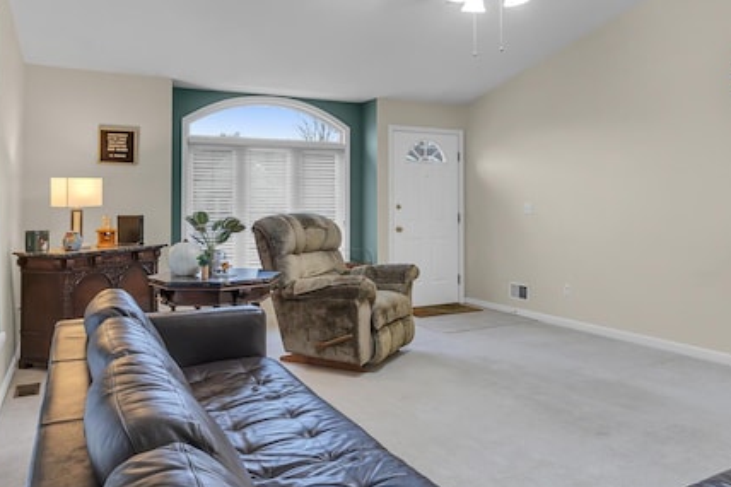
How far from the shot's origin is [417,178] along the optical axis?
6818 mm

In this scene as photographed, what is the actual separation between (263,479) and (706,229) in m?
3.95

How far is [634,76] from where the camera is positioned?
4809 millimetres

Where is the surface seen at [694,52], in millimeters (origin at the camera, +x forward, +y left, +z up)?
(4317, -2505, 1457)

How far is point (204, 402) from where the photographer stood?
2.27 m

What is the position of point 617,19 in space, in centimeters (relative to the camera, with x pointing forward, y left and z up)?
(493, -217, 192)

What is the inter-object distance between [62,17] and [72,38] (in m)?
0.32

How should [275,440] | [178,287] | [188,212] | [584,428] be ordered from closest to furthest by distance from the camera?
1. [275,440]
2. [584,428]
3. [178,287]
4. [188,212]

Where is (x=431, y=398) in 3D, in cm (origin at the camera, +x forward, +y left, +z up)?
(348, -39, -92)

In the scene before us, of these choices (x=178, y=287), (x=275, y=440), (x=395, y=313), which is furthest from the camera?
(x=395, y=313)

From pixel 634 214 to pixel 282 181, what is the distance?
3613 mm

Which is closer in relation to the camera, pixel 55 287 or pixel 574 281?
pixel 55 287

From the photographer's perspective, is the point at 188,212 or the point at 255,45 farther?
the point at 188,212

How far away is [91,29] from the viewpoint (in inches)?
184

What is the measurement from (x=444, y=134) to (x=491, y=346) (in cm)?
304

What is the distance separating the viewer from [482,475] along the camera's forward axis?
2479mm

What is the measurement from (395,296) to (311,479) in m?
2.90

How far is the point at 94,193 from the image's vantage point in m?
4.67

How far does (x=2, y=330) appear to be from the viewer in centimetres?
336

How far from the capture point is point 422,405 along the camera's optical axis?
3.37 meters

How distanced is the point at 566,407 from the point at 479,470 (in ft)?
3.27

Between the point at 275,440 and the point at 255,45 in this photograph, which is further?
the point at 255,45

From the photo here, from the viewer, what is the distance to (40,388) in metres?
3.82
